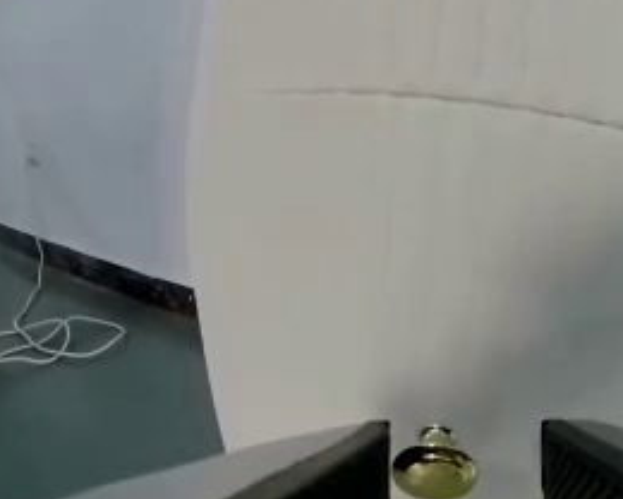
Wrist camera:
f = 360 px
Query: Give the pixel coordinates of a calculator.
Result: I don't see the calculator anywhere in the frame.
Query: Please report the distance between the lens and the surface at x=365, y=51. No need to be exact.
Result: 102 millimeters
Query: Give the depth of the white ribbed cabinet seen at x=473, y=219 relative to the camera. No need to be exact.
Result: 96 millimeters
